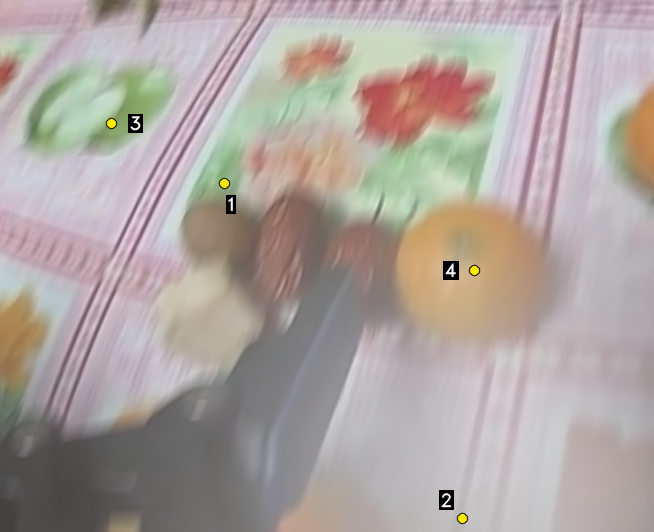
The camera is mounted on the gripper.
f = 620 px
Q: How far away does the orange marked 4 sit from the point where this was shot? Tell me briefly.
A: Estimated at 124 mm.
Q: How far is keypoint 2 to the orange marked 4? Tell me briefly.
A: Approximately 54 mm.
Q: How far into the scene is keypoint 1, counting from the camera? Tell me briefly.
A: I'd estimate 194 mm.
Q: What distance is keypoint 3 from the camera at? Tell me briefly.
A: About 230 mm.
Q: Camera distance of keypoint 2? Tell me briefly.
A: 125 mm.
